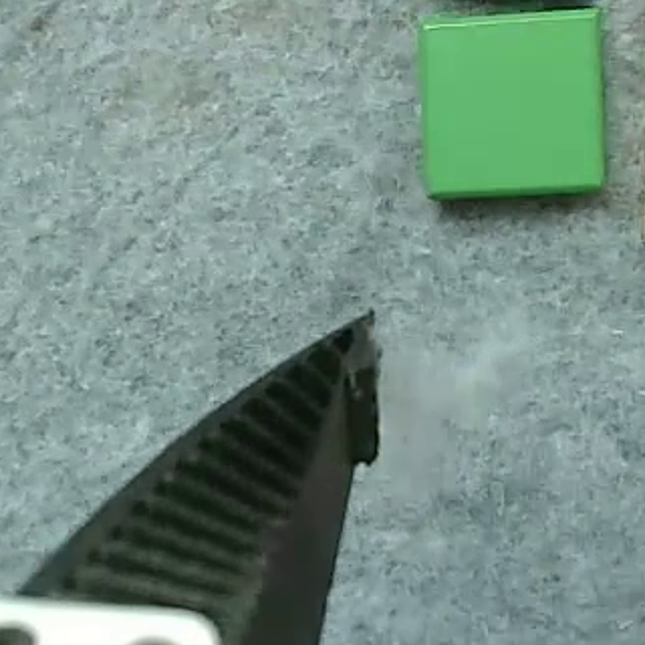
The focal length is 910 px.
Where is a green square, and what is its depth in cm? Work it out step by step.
Location: (510, 83)
Endpoints: (421, 107), (602, 100)
Size in the image = sqrt((602 - 421)**2 + (107 - 100)**2) = 181 px
Actual size ~ 3.5 cm
Distance = focal length * actual size / size in the image = 910 * 3.5 / 181 = 17.6 cm
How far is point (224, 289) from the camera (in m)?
0.195
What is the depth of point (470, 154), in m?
0.178
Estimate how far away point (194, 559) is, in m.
0.087
